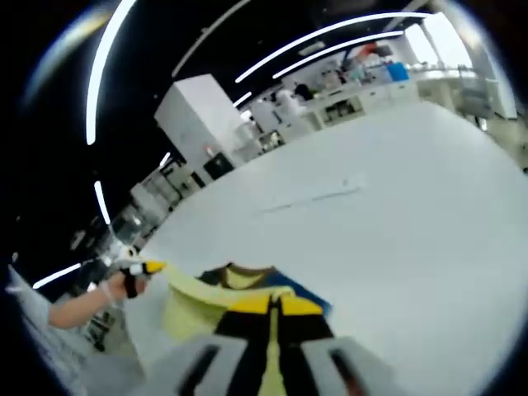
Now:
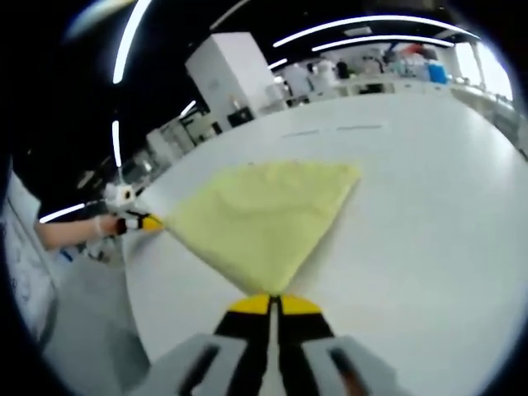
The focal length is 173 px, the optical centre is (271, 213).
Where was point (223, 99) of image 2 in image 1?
[197, 148]
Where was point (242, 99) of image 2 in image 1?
[214, 145]
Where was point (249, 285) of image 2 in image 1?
out of view
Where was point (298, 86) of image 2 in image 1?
[266, 122]
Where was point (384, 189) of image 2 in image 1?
[362, 314]
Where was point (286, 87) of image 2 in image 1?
[254, 123]
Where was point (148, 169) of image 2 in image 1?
[138, 224]
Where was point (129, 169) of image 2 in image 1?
[120, 226]
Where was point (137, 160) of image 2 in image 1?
[125, 215]
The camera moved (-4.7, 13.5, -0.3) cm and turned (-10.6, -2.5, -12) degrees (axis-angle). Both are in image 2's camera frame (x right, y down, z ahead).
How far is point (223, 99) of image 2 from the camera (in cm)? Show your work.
Match in image 1: (197, 148)
Lens distortion: too large to triangulate
Depth ≈ 250.7 cm
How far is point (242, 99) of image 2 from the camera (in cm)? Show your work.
Match in image 1: (214, 145)
Lens distortion: too large to triangulate
Depth ≈ 237.9 cm
